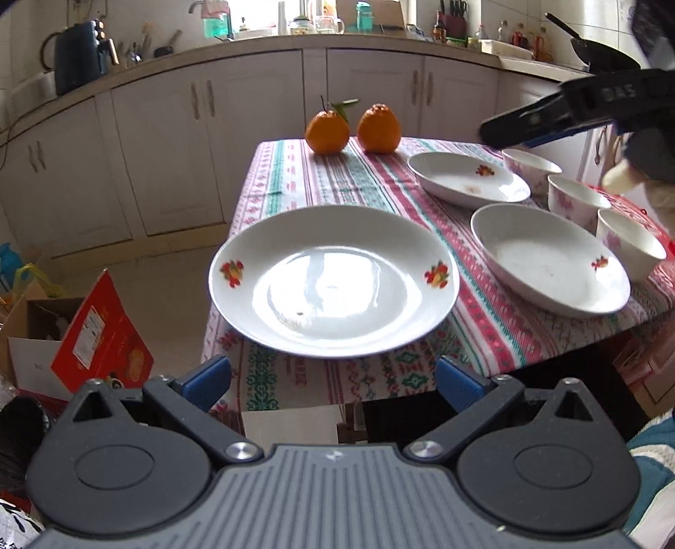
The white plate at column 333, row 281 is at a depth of 25.5cm.
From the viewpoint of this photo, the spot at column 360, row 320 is 22.2cm away.
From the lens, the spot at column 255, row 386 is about 18.0cm away.
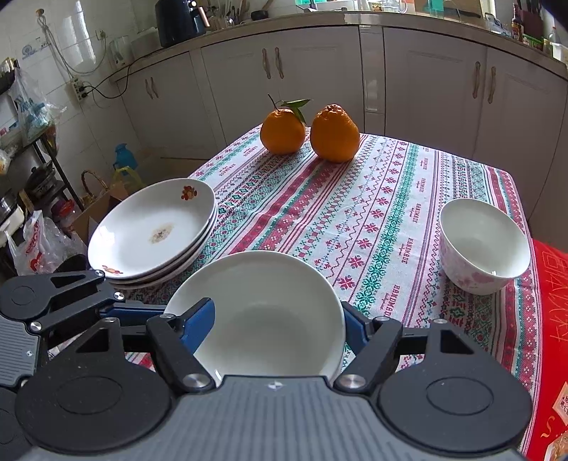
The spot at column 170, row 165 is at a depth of 170.3cm.
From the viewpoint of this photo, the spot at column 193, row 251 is 26.5cm away.
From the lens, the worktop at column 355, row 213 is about 32.1cm away.
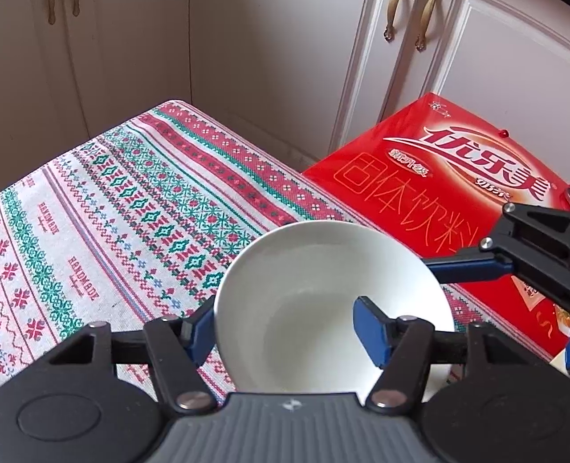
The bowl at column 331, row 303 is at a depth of 17.2cm.
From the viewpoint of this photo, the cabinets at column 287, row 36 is 66.5cm away.
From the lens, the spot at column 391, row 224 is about 26.7cm away.
